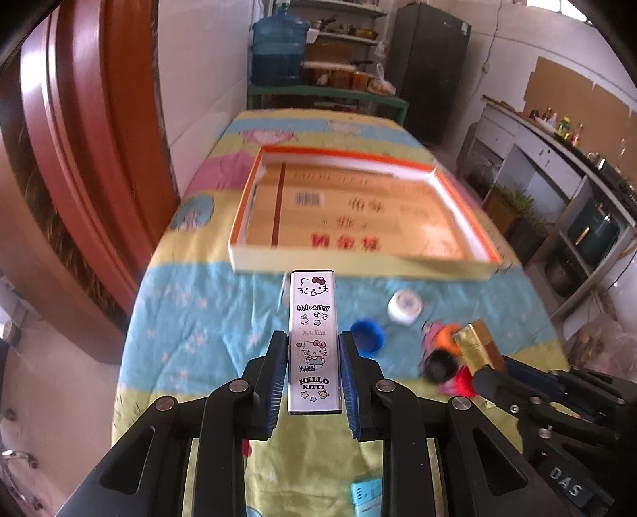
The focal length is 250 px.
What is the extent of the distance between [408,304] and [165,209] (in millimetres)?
293

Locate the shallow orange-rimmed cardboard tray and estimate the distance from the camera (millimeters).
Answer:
[279,264], 219 millimeters

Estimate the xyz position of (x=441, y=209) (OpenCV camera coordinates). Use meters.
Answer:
(0.189, -0.077, 0.344)

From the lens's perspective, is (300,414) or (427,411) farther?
(300,414)

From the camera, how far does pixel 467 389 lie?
0.519 ft

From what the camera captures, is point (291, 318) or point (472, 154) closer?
point (291, 318)

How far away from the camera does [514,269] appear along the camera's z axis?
0.28 meters

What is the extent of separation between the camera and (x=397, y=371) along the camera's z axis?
0.582 feet

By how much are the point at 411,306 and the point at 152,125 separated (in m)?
0.33

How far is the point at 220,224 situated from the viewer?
265mm

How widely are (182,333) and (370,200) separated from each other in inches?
10.66

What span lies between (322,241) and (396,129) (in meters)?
0.57

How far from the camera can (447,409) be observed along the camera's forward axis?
0.209 feet

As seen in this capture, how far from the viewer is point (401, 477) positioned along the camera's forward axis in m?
0.04

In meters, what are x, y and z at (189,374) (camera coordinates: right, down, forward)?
(-0.098, 0.086, 0.154)

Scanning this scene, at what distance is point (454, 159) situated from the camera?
205.6cm

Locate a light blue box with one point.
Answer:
(366, 495)

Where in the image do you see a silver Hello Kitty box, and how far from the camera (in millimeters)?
(314,320), 122 millimeters

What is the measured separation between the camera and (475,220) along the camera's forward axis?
0.951ft

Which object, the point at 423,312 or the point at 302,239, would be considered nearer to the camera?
the point at 423,312
